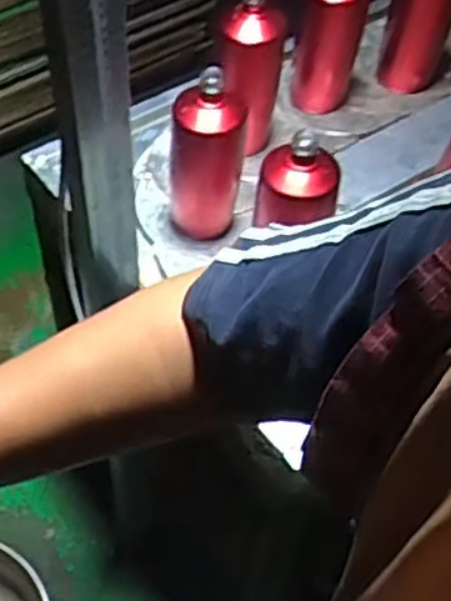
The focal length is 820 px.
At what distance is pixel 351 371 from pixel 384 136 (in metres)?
0.857

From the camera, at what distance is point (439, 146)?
111.4 centimetres

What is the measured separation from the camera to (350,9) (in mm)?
1053

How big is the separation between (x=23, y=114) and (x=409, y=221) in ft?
5.907

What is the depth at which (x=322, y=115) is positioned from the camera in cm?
113.4

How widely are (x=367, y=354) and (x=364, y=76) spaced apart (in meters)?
1.008

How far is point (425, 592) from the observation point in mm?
272

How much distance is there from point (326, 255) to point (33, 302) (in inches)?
59.58

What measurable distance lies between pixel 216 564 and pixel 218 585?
3.8 cm

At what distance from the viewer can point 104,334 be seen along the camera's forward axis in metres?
0.423

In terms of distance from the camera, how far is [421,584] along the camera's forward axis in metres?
0.273

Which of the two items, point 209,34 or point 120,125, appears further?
point 209,34

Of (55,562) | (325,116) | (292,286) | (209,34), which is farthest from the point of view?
(209,34)

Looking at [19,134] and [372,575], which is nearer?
[372,575]

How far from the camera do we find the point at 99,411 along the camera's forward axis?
407mm

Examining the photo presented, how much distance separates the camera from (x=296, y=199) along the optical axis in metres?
0.820

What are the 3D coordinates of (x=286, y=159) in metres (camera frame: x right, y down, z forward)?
(0.059, -0.137, 0.837)

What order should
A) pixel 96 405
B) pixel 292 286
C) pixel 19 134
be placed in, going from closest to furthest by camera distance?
pixel 292 286
pixel 96 405
pixel 19 134

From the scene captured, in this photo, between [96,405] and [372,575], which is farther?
[96,405]

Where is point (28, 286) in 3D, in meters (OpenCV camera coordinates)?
(-0.439, -0.030, 1.804)

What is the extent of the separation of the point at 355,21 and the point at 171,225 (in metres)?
0.346

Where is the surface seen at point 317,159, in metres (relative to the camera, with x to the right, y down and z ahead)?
(0.087, -0.133, 0.818)

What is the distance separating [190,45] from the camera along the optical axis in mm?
2208
